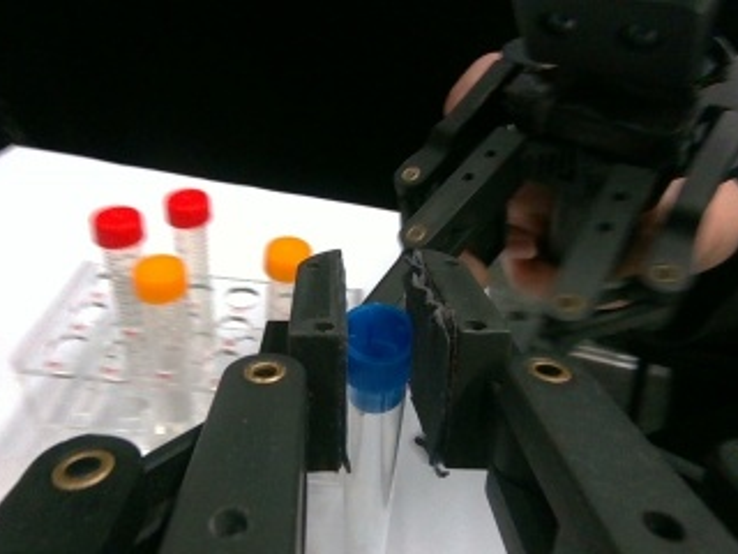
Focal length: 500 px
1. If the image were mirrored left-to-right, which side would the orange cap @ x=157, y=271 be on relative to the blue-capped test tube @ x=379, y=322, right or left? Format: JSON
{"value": "right"}
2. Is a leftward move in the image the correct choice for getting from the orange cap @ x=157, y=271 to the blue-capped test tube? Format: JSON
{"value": "no"}
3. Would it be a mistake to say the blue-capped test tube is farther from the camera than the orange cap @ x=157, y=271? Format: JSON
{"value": "yes"}
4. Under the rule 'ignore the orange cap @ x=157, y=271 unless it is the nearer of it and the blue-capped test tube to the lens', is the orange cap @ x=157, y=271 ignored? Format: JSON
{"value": "yes"}
